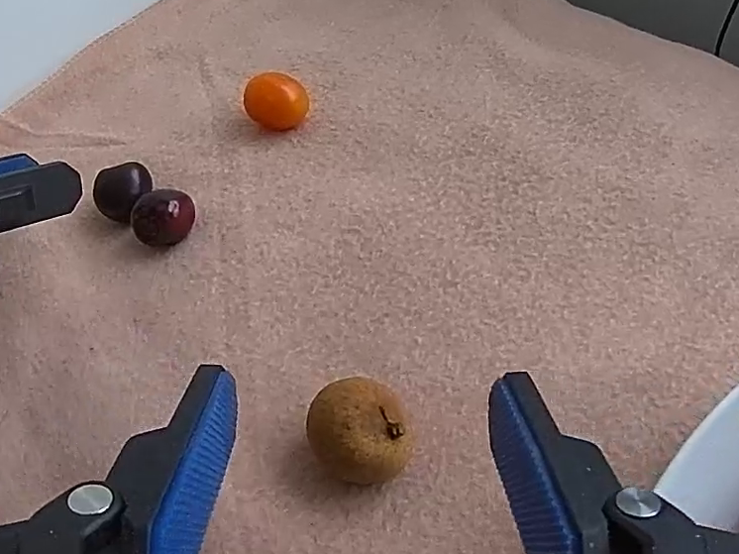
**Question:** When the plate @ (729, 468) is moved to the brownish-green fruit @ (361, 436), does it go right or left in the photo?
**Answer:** left

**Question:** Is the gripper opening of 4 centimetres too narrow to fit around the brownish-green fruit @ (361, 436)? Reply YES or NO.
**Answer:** NO

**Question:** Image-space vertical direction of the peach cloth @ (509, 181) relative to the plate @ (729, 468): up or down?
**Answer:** up

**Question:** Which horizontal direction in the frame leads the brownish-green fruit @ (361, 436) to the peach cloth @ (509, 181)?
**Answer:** right

